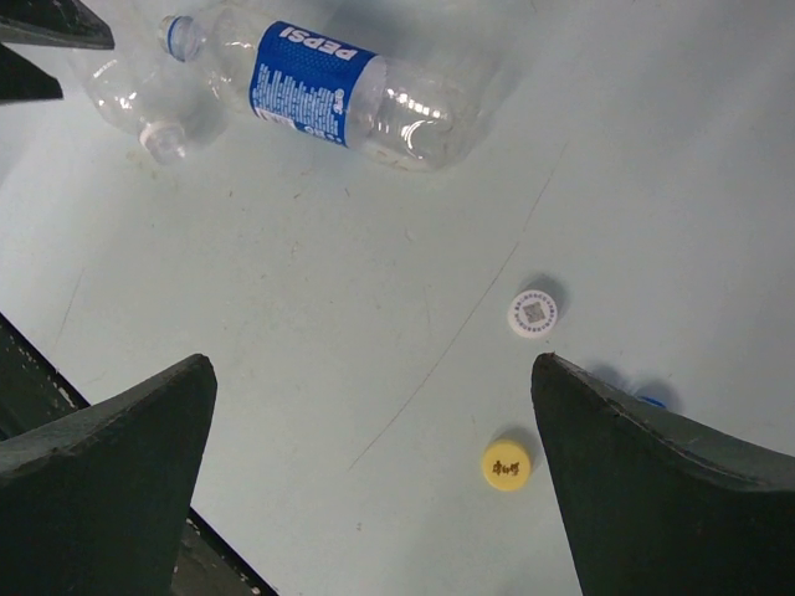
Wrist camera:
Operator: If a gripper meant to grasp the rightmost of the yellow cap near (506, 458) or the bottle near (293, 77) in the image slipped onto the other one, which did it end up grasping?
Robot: the bottle
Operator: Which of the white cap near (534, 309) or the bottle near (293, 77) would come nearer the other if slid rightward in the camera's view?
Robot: the bottle
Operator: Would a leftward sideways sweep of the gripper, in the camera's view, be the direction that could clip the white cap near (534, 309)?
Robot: no
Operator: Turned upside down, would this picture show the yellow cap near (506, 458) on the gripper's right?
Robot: no
